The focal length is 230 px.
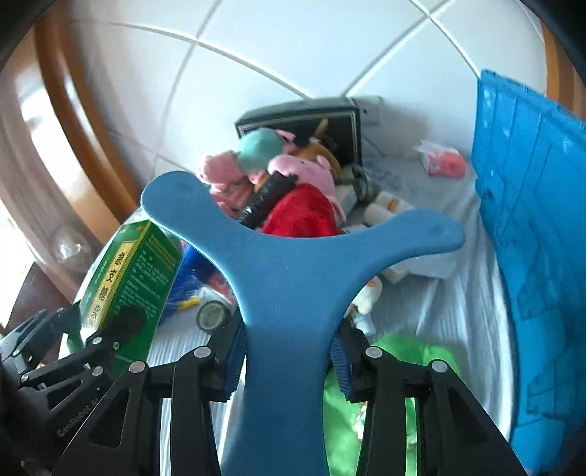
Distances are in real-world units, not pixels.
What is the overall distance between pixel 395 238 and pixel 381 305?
210 mm

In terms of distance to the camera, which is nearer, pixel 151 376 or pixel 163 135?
pixel 151 376

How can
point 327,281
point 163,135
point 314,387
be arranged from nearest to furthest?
1. point 314,387
2. point 327,281
3. point 163,135

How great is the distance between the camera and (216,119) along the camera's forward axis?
54.2 centimetres

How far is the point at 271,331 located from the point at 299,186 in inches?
9.81

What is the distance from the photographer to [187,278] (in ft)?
1.009

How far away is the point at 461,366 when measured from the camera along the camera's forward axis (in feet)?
0.670

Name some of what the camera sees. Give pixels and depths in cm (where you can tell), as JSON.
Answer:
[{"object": "blue crate", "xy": [537, 234]}, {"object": "blue three-armed boomerang", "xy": [285, 279], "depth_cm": 11.1}, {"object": "green cloth", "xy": [414, 351], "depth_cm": 23.4}, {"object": "red cloth", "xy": [304, 212], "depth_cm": 28.1}]

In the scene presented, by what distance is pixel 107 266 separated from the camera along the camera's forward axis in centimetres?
12.6

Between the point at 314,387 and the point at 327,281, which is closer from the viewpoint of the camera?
the point at 314,387

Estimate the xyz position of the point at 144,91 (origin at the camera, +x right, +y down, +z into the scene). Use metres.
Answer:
(-0.437, -0.479, 0.450)

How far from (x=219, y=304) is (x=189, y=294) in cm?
5.3

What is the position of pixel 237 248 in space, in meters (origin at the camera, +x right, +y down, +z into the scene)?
(-0.029, -0.001, 0.125)

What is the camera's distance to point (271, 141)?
0.382 meters

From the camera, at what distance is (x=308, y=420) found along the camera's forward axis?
0.240 feet

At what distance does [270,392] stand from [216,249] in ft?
0.267

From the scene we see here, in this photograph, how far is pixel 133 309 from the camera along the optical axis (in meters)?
0.120

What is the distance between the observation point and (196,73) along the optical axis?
42.6 cm
